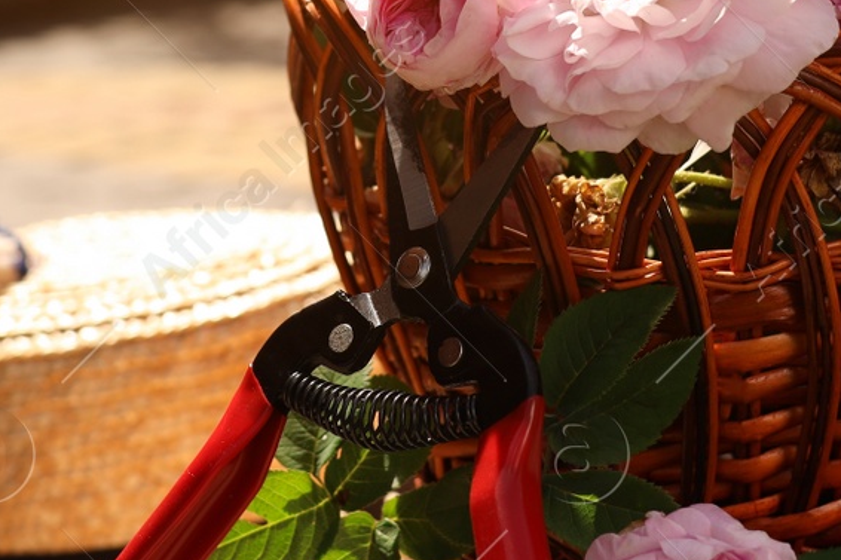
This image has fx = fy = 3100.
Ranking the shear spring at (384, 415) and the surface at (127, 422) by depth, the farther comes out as the surface at (127, 422).
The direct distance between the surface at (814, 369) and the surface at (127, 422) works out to 0.276 m.
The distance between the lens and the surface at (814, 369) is 0.757 m.
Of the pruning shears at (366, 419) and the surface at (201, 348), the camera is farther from the surface at (201, 348).
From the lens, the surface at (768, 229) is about 0.742 m away.
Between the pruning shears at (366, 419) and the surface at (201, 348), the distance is 0.237 m.
